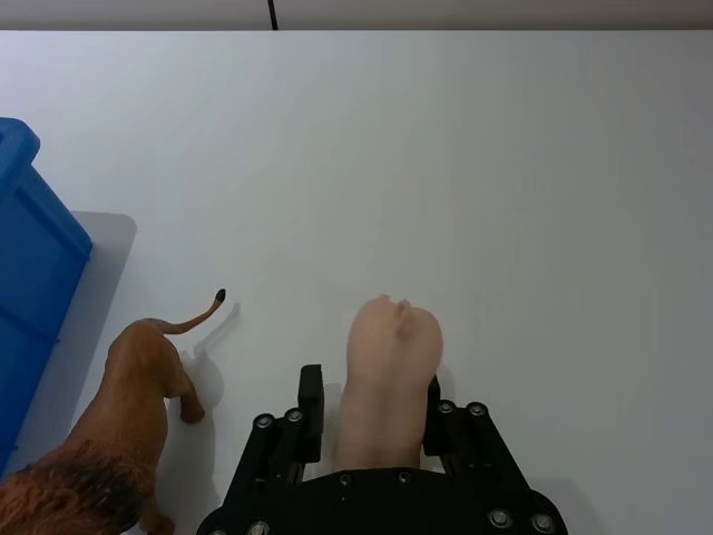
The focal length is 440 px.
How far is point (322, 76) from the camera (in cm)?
32.0
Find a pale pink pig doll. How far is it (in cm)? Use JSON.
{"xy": [394, 346], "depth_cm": 13.6}
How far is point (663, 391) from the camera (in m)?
0.186
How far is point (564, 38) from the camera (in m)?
0.342
